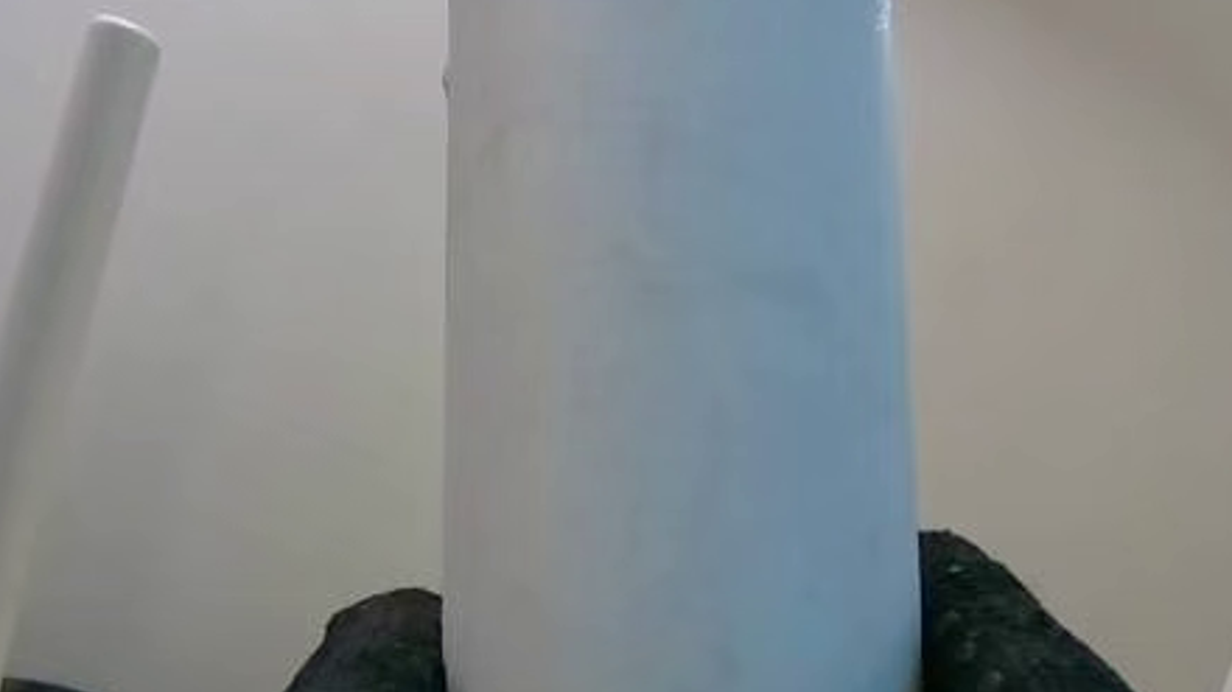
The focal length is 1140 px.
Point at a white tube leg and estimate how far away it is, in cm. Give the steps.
Position in the image: (681, 522)
Opposite edges: (445, 526), (913, 521)
Span in the image = √((913 − 445)² + (526 − 521)²) = 468 px
Real span ≈ 3.3 cm
Depth = focal length × real span ÷ span in the image = 1140 × 3.3 ÷ 468 = 8.0 cm
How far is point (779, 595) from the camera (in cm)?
7.4
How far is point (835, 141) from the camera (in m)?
0.081
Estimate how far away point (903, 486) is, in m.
0.081
